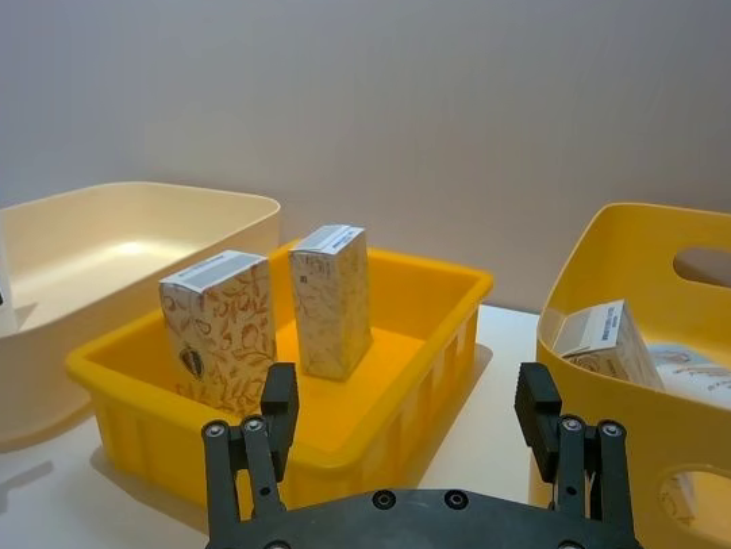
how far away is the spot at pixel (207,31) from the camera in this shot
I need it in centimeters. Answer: 54.3 centimeters.
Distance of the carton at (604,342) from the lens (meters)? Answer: Around 0.254 meters.
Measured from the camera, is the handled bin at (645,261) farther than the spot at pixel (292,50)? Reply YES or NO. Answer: NO
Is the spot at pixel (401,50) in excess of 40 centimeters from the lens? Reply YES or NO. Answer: YES
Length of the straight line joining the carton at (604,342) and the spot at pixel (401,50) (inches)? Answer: Somewhere around 12.9 inches.
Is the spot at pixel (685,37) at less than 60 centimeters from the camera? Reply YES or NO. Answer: YES
